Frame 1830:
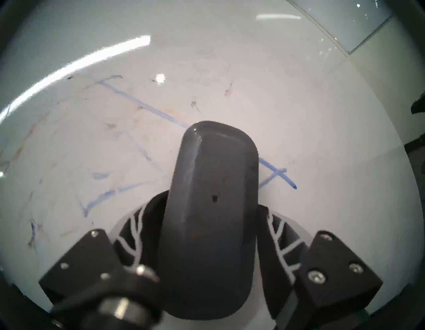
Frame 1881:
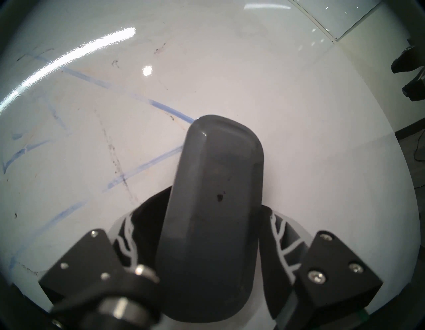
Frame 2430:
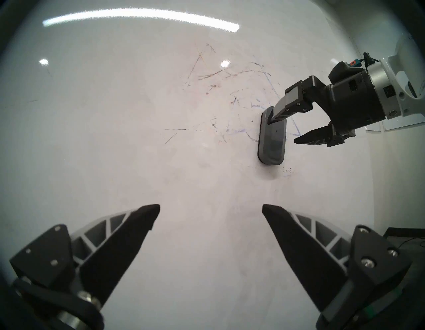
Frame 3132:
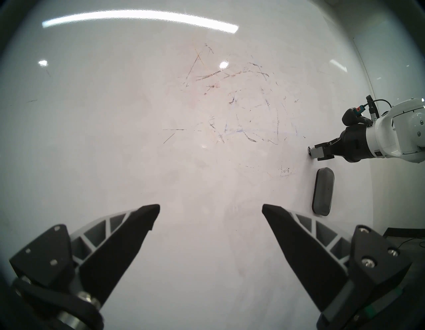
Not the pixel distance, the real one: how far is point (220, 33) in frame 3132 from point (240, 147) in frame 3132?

0.269 m.

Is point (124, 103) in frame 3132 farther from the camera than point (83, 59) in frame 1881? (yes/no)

Yes.

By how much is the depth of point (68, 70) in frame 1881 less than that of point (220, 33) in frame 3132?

0.233 m.

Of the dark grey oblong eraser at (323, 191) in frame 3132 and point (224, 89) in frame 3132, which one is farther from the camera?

The dark grey oblong eraser at (323, 191) in frame 3132.

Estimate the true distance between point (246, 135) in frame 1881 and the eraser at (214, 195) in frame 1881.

0.047 m.

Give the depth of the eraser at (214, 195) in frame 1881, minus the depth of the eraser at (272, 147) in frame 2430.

-0.228 m.

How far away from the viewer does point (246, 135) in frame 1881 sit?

0.108 m.

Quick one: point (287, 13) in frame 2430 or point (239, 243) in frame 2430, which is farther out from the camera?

Point (287, 13) in frame 2430.

